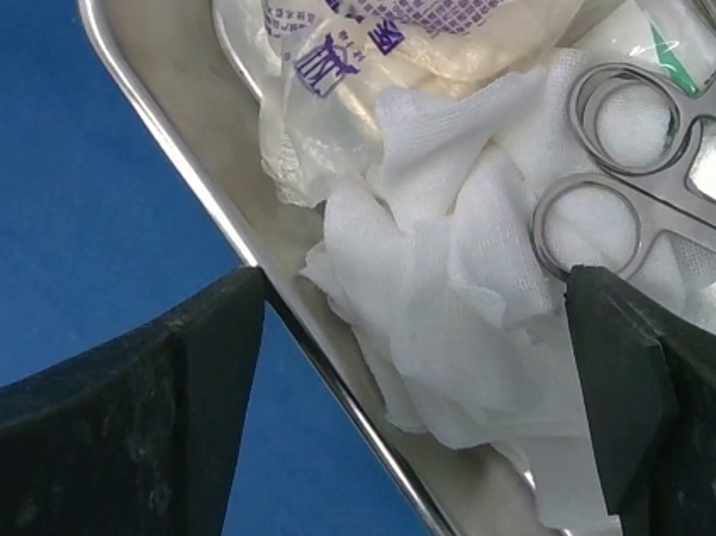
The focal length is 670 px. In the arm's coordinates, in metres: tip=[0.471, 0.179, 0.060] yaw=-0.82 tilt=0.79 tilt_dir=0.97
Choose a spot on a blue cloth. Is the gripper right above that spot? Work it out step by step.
Blue cloth: at (55, 231)
Where the gripper would land: (417, 278)
Gap right in the image ≈ -0.127 m
Gap up in the image ≈ 0.001 m
Image right, in the arm's axes = (cos(yaw), sin(yaw)) = (cos(-0.82), sin(-0.82)) = (0.682, -0.731)
Image up, in the arm's axes = (-sin(yaw), cos(yaw)) = (0.731, 0.682)
Move = gap right · image right + gap up · image up = -0.127 · (0.682, -0.731) + 0.001 · (0.731, 0.682) = (-0.086, 0.094) m
New position = tip + move = (0.471, 0.179) + (-0.086, 0.094) = (0.385, 0.273) m
Distance to move = √((-0.086)² + 0.094²) = 0.127 m
Lined up (within 0.02 m)? 0.127 ≥ 0.02, so no
